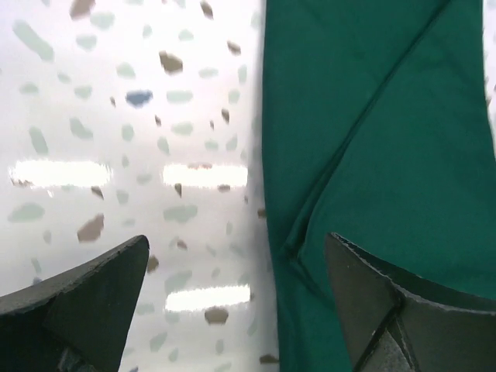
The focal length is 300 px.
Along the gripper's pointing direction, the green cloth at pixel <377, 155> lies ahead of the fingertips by 12.8 cm.
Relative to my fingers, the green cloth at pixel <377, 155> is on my right.
